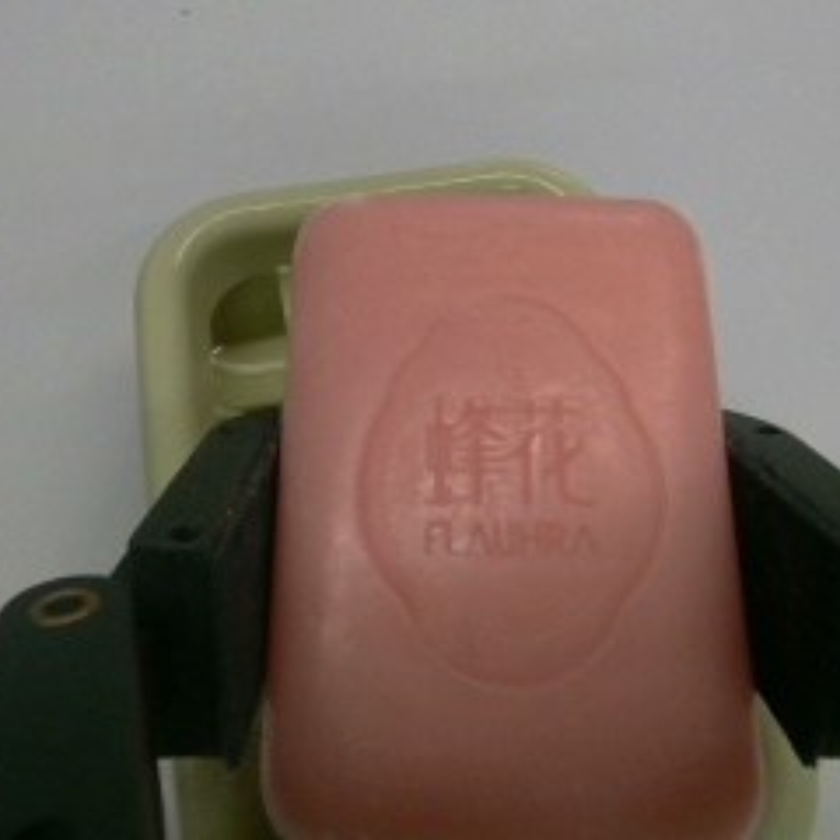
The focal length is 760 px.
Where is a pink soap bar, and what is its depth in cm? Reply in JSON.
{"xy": [509, 691], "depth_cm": 7.1}
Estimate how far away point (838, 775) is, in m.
0.122
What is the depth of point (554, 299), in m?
0.082
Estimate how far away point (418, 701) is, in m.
0.071
